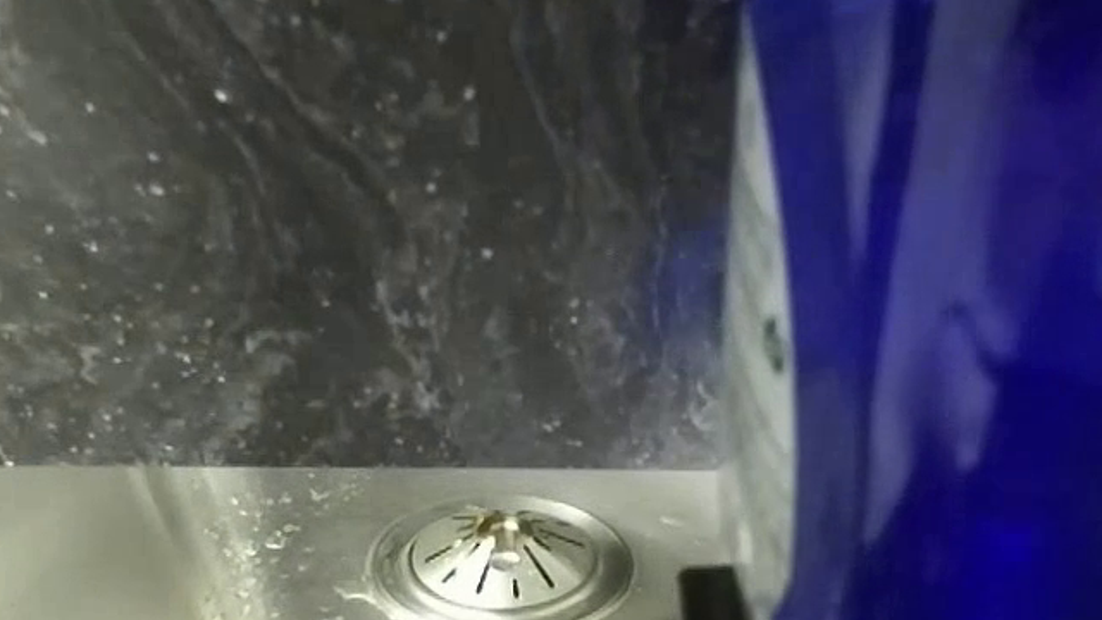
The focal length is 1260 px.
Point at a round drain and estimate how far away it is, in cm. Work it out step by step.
Pixel: (501, 567)
Opposite edges: (377, 582), (626, 553)
Size in pixels = sqrt((626 - 377)**2 + (582 - 553)**2) = 251 px
Actual size ~ 11.3 cm
Depth = focal length * actual size / size in pixels = 1260 * 11.3 / 251 = 56.7 cm
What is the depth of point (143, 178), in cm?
20.5
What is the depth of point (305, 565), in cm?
54.2
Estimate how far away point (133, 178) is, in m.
0.205
